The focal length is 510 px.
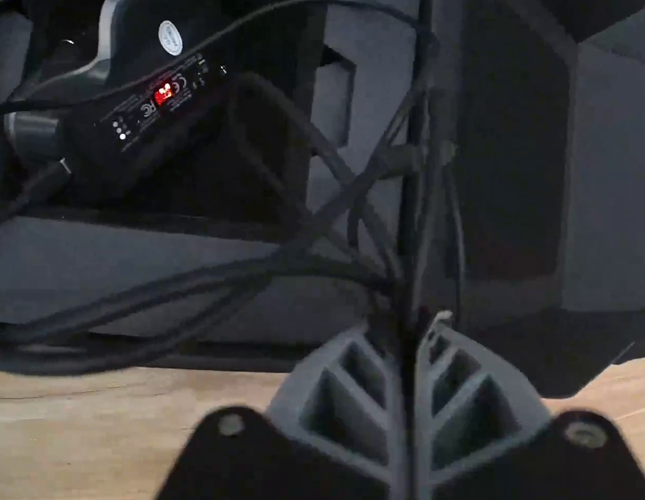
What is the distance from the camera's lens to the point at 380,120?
21.4 cm

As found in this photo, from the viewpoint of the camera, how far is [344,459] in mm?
75

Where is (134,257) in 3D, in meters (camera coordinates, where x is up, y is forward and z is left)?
(-0.003, 0.203, 0.073)

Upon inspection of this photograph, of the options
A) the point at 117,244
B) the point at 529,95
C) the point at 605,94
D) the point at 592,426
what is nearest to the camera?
the point at 592,426

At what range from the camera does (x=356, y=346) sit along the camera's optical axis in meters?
0.101

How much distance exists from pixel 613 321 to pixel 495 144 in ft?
0.676

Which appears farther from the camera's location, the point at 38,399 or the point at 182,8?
the point at 38,399

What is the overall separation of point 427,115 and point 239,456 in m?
0.167

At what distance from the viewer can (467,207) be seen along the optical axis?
0.793 ft

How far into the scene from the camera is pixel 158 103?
222 mm

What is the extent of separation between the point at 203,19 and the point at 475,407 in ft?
0.680

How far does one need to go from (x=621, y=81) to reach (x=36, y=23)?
16.24 inches

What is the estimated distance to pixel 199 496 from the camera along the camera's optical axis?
0.070 metres

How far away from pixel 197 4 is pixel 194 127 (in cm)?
5.6

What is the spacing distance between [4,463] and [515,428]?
14.87 inches

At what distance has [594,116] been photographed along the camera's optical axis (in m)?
0.369

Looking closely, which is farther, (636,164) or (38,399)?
(636,164)

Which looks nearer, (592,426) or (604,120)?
(592,426)

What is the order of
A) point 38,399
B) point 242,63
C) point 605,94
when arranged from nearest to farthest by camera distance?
point 242,63 → point 38,399 → point 605,94

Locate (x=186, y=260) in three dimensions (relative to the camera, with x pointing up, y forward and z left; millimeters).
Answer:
(-4, 206, 54)

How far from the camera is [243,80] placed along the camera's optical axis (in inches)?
9.47

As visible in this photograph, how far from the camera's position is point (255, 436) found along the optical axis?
0.264 ft

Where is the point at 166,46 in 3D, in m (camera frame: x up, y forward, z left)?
(0.087, 0.216, 0.069)
